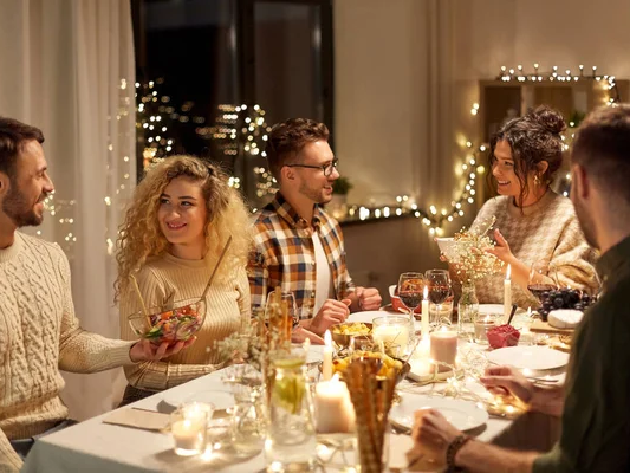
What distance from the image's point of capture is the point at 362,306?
338 centimetres

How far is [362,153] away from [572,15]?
5.77ft

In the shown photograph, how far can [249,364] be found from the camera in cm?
196

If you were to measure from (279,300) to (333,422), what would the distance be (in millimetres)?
371

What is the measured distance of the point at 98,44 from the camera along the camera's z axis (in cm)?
380

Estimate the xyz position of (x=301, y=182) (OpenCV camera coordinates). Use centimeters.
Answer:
(-5, -21, 342)

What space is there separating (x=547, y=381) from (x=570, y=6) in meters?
4.60

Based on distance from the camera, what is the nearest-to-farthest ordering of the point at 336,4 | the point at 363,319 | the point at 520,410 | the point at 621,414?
the point at 621,414
the point at 520,410
the point at 363,319
the point at 336,4

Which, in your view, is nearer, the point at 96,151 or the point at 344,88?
the point at 96,151

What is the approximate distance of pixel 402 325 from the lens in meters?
2.47

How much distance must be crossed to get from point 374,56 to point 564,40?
1376 mm

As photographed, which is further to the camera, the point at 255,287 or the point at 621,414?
the point at 255,287

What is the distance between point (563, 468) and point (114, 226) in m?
2.80

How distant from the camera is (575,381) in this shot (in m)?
1.51

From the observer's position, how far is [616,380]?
1.45 metres

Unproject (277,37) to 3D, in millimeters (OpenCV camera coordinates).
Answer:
(-245, -1291, 5773)

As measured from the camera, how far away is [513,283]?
336cm

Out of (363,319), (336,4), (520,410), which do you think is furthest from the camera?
(336,4)

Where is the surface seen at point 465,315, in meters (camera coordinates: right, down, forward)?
(0.49, 0.26, 2.90)

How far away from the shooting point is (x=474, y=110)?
20.9ft

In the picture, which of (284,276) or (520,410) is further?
(284,276)

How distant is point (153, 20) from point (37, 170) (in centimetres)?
258

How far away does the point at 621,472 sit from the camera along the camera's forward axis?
1476 mm
